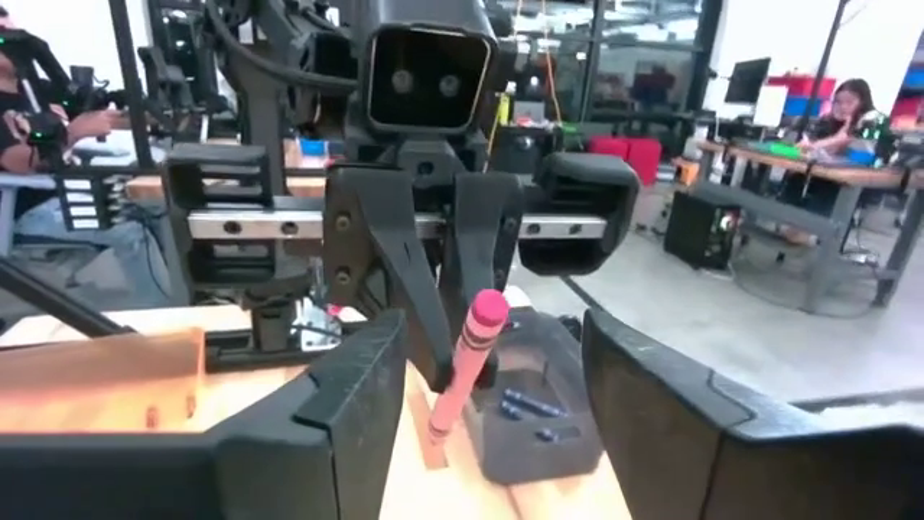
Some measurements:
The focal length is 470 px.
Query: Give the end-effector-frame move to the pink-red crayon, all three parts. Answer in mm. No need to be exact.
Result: 4 millimeters to the left, 9 millimeters up, 4 millimeters back.
